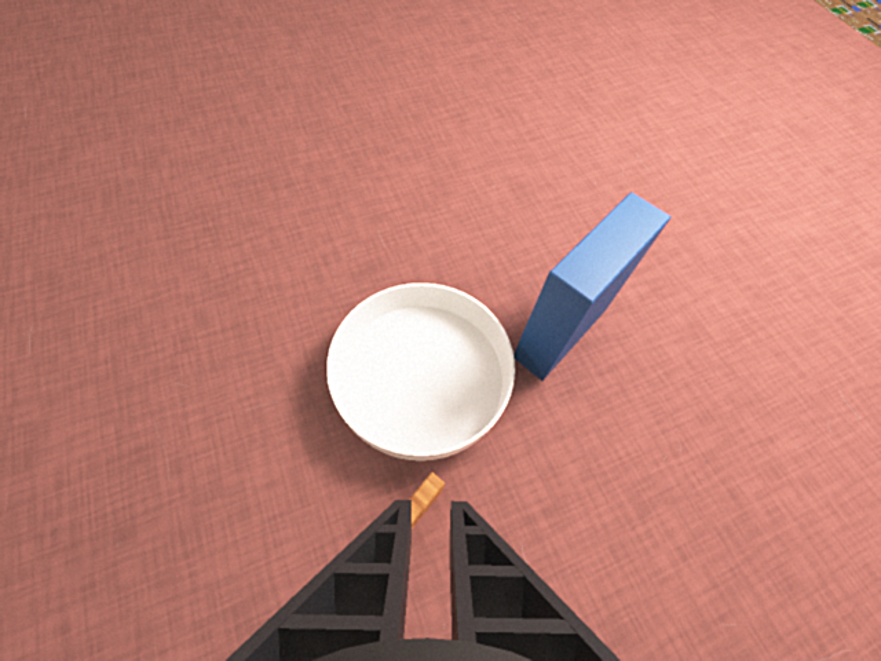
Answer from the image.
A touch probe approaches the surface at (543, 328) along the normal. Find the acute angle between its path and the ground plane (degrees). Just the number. 0
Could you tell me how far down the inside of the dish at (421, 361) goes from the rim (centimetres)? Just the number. 2.4
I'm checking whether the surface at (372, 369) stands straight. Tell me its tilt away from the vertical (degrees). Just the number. 90
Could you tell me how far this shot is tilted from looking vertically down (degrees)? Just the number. 28
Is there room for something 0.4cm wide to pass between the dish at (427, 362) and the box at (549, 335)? yes
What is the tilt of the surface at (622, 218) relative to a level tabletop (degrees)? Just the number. 0
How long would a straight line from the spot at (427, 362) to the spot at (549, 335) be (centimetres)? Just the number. 8.6
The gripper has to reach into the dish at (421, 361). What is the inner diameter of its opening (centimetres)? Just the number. 11.2
